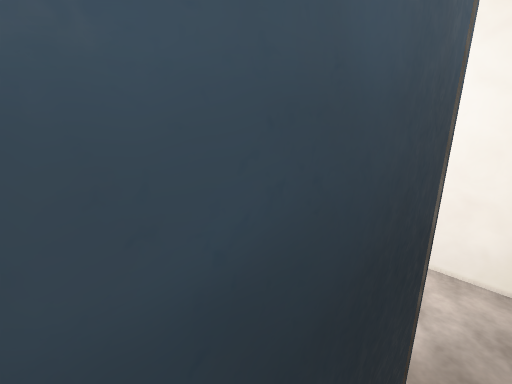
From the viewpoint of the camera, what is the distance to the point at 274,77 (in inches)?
10.66

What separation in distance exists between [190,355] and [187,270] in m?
0.096

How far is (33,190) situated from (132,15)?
0.124 m

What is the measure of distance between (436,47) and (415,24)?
0.145m

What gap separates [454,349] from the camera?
64.61 inches

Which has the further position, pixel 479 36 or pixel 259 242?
pixel 479 36

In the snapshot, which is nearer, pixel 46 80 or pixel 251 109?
pixel 46 80

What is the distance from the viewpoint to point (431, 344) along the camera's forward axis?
5.514ft

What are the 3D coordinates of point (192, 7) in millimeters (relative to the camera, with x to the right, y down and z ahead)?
(-47, -136, 199)

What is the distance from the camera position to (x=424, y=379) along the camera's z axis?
4.862ft

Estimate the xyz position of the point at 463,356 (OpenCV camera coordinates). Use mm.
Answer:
(1223, 970, 1596)

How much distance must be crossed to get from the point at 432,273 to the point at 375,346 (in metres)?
1.985

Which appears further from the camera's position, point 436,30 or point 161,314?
point 436,30

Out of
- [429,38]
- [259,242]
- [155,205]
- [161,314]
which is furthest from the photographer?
[429,38]

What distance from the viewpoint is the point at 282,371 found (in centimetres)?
40.9

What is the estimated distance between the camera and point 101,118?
0.174 m

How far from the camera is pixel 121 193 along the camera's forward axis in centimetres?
19.2

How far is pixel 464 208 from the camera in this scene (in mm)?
2071

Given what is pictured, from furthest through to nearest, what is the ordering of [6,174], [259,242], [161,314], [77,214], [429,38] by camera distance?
[429,38] > [259,242] > [161,314] > [77,214] > [6,174]

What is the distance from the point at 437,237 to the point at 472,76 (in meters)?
1.241

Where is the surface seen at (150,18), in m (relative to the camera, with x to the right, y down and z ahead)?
(-0.071, -0.116, 0.181)

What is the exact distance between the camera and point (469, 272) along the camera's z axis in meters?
2.162

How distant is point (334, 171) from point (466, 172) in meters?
2.165
